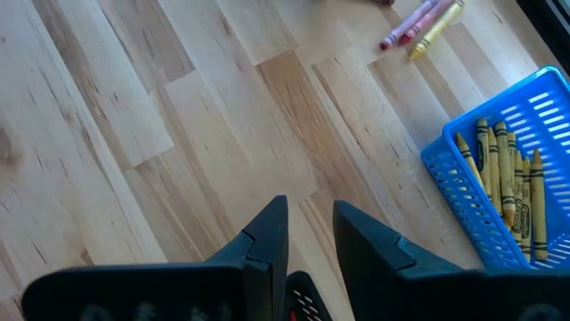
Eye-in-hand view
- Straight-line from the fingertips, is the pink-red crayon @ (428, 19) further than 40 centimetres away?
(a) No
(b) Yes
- (a)
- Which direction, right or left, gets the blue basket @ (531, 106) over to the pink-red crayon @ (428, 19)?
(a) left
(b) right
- (a)
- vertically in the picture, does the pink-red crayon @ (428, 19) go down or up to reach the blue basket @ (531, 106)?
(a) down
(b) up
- (a)
